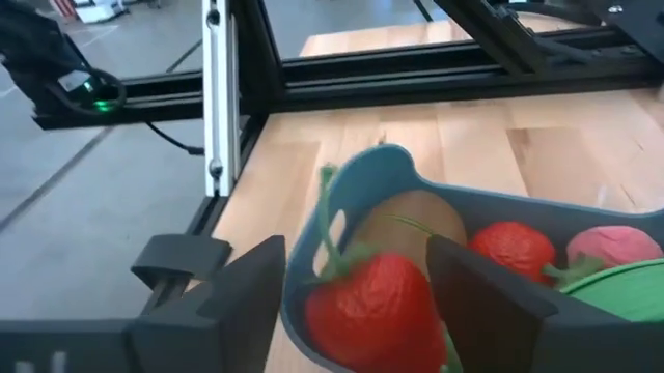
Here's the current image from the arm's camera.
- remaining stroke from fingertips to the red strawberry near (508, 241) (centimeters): 2.6
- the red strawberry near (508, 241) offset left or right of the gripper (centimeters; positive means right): 6.4
